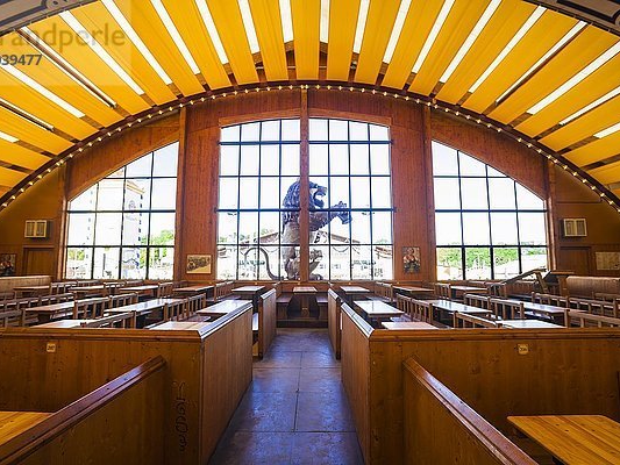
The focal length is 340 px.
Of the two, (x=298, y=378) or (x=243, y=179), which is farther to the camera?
(x=243, y=179)

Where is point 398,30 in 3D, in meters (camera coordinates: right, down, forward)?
(2.09, -4.78, 7.98)

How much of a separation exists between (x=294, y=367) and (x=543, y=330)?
2.97m

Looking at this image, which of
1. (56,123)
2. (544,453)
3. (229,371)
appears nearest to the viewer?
(544,453)

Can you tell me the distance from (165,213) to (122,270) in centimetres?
211

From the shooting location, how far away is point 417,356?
6.65ft

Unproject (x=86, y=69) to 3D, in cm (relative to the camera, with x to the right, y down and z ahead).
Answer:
(-507, -371, 753)

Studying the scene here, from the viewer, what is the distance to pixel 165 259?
9.80 m

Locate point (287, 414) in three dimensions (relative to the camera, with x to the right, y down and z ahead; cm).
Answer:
(-20, 161, 295)

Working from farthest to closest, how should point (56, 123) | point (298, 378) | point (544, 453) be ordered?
point (56, 123) → point (298, 378) → point (544, 453)

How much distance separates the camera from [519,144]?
10014 millimetres

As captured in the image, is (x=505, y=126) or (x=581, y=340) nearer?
(x=581, y=340)

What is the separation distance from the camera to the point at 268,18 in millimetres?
7058

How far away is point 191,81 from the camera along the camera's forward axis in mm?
8959

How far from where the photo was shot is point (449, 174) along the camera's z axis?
9926 millimetres

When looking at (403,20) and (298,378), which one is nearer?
(298,378)

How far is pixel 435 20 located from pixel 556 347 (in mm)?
7015

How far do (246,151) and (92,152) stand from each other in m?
4.81

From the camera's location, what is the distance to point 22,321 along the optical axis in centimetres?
427

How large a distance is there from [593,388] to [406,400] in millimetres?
1227

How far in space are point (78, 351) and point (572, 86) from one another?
10165 millimetres

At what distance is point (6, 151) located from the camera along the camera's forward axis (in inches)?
340

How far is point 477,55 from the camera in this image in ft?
25.0
